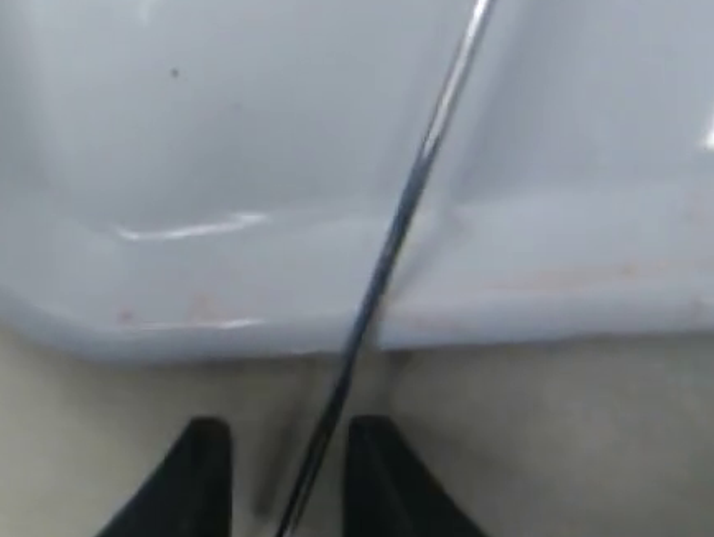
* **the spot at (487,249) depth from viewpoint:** 0.114m
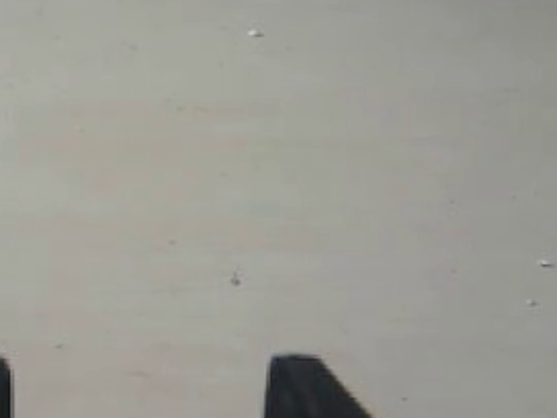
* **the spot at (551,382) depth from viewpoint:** 0.393m
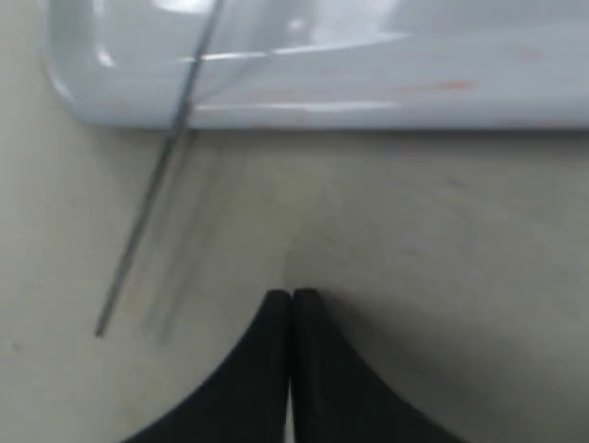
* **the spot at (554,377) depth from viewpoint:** 0.101m
